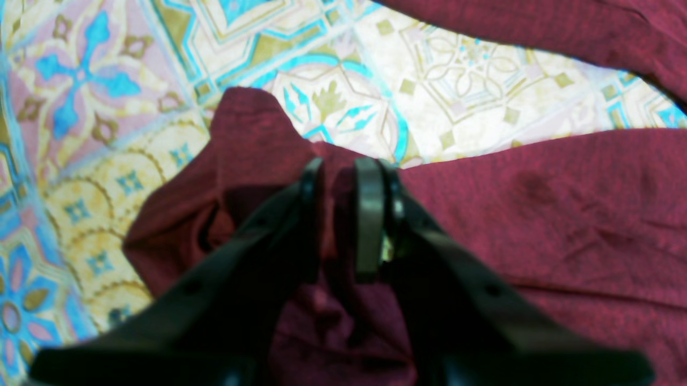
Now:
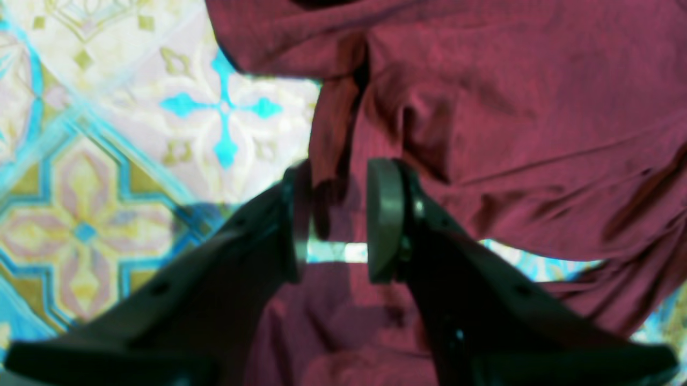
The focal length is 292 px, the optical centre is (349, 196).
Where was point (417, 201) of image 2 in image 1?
on the gripper
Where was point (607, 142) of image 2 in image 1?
out of view
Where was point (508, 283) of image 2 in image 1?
on the gripper
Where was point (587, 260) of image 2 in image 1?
out of view
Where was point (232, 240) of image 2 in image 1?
on the gripper
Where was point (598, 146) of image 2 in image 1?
out of view
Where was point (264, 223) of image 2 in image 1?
on the gripper
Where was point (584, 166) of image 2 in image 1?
out of view
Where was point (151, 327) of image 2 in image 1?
on the gripper
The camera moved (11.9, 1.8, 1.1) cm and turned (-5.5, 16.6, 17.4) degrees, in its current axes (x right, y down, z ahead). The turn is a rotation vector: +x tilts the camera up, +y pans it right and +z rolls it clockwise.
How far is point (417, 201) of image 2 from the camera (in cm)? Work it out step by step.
In image 1: it moves with the camera, so can't triangulate
Depth by eye ≈ 9.1 cm
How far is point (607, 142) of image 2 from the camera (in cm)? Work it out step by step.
In image 1: out of view, so can't triangulate
Depth by eye ≈ 18.9 cm
